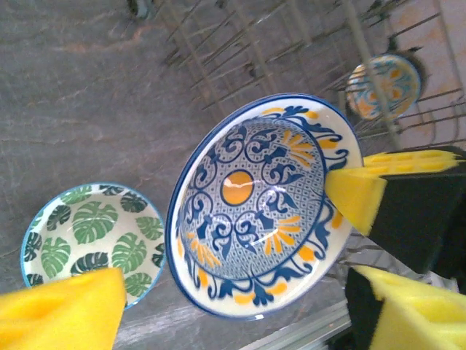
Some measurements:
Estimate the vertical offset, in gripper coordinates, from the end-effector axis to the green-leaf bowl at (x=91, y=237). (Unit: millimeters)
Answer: down 115
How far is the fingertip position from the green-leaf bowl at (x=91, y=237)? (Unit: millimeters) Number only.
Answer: 251
